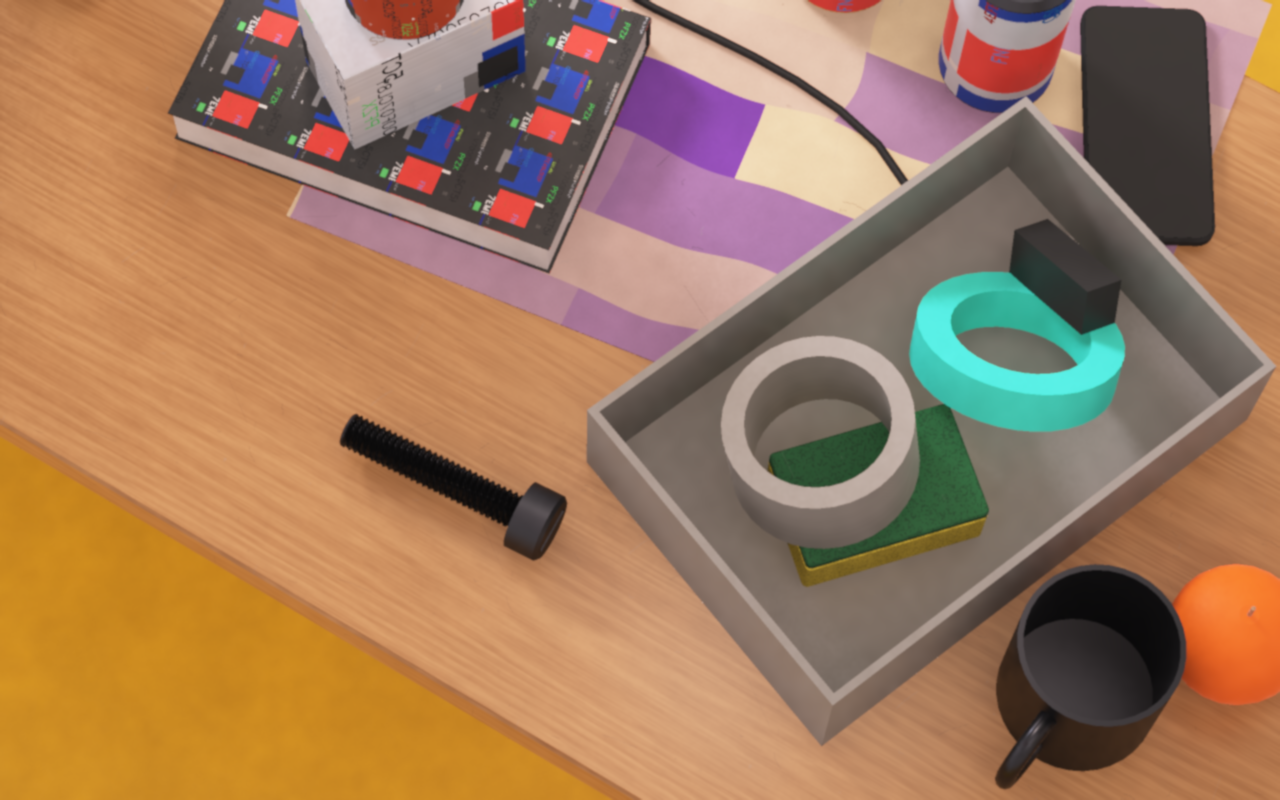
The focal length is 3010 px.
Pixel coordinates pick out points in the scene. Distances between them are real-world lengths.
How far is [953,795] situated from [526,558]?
0.257m

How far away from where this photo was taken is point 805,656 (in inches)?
62.23

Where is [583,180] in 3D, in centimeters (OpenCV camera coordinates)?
(-3.1, -12.2, 167.7)

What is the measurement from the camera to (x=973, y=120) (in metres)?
1.706

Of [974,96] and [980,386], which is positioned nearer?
[980,386]

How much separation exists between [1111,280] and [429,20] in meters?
0.385

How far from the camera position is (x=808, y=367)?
1570 mm

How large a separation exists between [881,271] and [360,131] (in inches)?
11.69

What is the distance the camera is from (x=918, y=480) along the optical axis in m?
1.580

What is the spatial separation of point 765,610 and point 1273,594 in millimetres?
263

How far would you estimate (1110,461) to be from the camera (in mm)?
1625

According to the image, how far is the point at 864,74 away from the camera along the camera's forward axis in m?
1.716

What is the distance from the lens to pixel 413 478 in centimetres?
159.9

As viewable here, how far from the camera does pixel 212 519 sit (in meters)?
1.608

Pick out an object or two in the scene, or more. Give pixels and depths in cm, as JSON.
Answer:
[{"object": "bolt", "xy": [464, 486], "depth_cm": 159.0}]

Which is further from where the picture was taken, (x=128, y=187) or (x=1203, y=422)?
(x=128, y=187)

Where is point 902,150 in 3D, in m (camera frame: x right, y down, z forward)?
(0.148, -0.141, 1.698)
